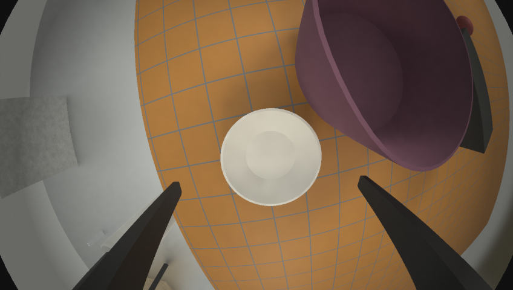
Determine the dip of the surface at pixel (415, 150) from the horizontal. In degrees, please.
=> around 86 degrees
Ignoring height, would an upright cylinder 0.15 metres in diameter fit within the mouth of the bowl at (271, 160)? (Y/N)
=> N
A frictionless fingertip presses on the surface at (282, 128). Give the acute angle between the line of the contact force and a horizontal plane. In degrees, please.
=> around 52 degrees
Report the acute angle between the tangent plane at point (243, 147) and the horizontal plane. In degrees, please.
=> around 37 degrees
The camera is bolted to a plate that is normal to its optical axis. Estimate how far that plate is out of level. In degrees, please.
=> around 11 degrees
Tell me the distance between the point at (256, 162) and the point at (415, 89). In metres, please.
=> around 0.19 metres
